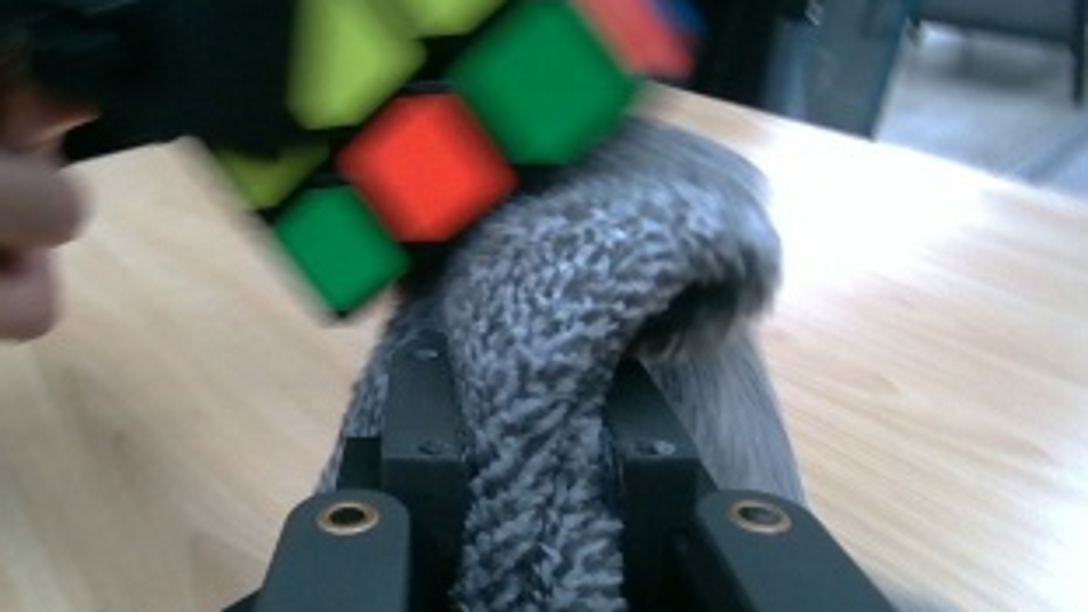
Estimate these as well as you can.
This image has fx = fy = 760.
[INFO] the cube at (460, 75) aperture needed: 1.6 cm
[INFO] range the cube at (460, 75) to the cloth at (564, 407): 4.1 cm
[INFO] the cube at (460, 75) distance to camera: 9.0 cm
